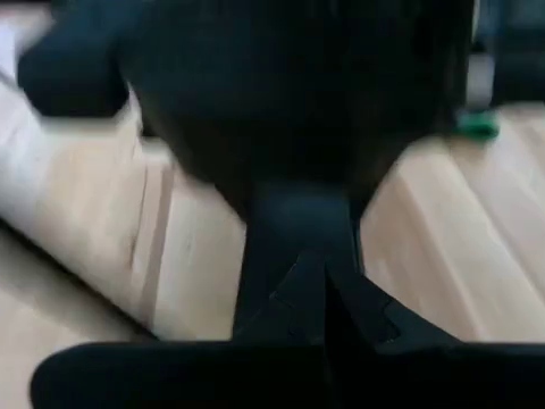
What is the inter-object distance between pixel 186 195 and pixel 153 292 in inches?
3.01

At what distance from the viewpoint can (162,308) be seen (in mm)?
197

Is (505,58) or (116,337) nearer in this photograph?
(505,58)

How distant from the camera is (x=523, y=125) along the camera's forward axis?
13.55 inches

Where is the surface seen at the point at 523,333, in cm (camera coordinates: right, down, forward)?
(13.8, 7.1, 19.2)

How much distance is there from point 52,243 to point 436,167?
277 mm

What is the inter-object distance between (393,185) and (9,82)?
0.36 metres

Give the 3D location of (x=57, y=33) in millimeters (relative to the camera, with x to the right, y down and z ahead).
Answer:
(-70, -56, 123)

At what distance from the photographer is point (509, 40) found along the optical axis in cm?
10.4

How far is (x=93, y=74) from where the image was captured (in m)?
0.12

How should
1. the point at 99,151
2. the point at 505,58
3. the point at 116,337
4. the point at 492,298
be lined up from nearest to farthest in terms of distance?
1. the point at 505,58
2. the point at 116,337
3. the point at 492,298
4. the point at 99,151

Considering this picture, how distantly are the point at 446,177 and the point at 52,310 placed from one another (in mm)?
277

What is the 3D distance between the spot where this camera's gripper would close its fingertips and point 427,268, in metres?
0.14

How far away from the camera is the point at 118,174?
0.27 m

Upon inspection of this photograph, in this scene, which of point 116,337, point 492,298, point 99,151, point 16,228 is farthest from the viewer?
point 99,151

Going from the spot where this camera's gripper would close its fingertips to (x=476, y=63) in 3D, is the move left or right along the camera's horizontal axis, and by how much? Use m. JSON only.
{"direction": "right", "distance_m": 0.044}

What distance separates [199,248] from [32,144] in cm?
17.0

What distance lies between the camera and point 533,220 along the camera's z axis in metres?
0.25

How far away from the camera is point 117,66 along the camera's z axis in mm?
116

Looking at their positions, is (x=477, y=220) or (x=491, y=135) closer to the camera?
(x=477, y=220)

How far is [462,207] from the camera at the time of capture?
0.852ft

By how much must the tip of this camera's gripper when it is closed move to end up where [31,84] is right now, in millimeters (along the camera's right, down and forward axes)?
(-93, -59, 13)

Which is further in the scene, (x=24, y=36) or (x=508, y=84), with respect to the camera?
(x=24, y=36)

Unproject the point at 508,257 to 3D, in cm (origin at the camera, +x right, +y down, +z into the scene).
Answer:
(15.2, 3.4, 22.9)

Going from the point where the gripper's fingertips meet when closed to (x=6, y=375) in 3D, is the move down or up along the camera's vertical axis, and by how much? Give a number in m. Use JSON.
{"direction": "down", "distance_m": 0.057}

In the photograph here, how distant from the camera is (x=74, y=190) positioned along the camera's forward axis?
0.841 feet
